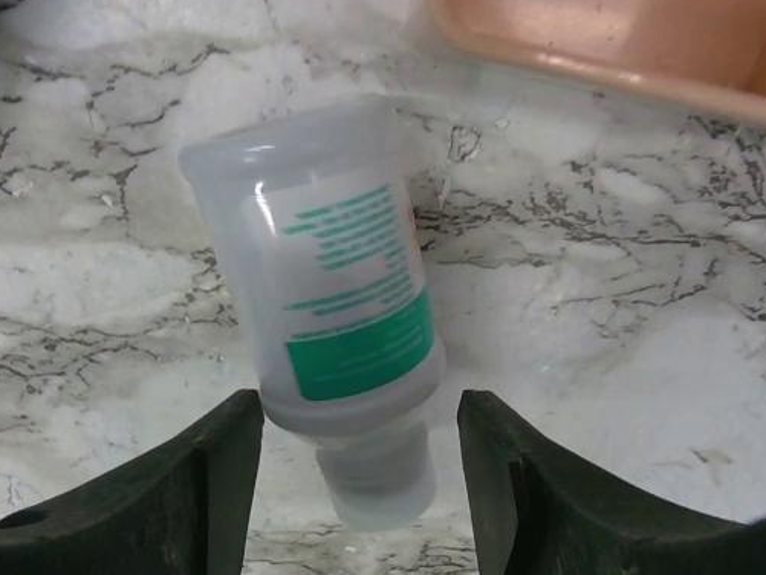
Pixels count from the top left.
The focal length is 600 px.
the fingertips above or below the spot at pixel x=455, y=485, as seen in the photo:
above
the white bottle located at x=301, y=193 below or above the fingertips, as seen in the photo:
above
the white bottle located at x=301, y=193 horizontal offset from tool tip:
1 centimeter left
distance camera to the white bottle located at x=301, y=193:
12 centimeters
